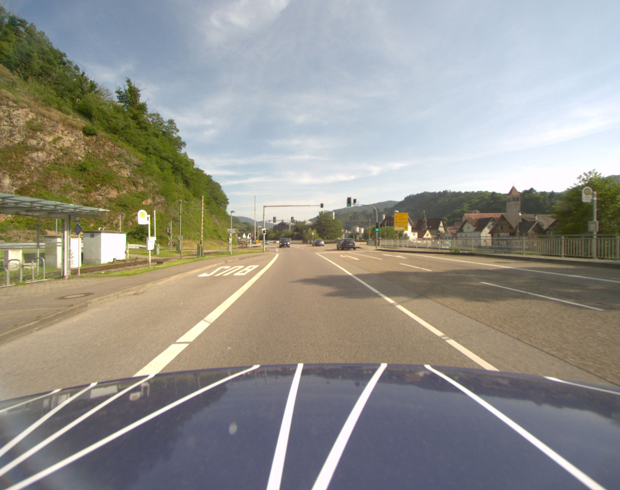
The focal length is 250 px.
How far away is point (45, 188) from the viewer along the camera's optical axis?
36587 millimetres

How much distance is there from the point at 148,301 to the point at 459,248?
20.4m

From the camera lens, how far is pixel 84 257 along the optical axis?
817 inches

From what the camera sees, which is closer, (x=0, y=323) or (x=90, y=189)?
(x=0, y=323)

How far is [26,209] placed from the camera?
778 cm

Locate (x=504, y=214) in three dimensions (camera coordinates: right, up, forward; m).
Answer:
(61.30, 9.75, 80.30)

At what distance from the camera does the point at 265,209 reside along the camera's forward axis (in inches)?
1237

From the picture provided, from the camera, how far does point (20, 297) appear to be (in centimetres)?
739

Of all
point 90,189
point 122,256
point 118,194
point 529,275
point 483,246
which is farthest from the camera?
point 118,194

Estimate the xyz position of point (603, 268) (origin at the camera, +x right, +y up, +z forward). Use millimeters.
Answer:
(12078, -945, 10659)

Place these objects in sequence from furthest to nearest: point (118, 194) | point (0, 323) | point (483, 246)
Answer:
point (118, 194) → point (483, 246) → point (0, 323)

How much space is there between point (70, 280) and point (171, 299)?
21.8ft

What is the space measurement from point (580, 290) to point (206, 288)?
11.3 m

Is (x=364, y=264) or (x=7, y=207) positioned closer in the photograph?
(x=7, y=207)

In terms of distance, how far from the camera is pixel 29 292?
26.1ft

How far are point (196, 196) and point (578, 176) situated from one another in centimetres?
8000

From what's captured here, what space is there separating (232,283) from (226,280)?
764 mm

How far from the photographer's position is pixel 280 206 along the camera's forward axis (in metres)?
31.9

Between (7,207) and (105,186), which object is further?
(105,186)

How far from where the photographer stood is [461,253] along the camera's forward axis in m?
18.9

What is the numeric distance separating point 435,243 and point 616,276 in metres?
16.8

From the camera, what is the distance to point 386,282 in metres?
8.98

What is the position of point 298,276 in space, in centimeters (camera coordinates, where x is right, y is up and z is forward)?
(-54, -140, 1114)
